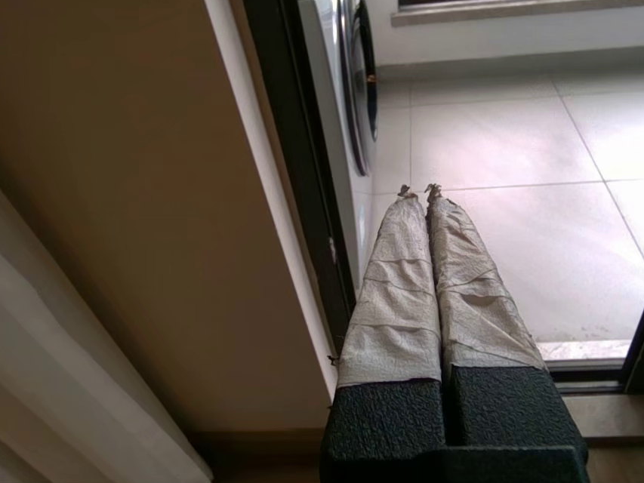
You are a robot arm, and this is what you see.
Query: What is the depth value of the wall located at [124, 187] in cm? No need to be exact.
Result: 51
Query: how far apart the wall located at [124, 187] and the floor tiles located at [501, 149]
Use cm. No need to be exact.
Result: 138
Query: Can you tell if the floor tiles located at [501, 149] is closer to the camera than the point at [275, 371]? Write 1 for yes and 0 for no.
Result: 0
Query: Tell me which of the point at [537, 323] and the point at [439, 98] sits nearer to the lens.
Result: point at [537, 323]
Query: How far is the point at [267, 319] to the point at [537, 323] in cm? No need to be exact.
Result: 72
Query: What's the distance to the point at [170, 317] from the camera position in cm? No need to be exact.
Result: 64
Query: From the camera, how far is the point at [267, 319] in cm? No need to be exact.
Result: 65
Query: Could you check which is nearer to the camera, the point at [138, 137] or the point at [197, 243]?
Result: point at [138, 137]
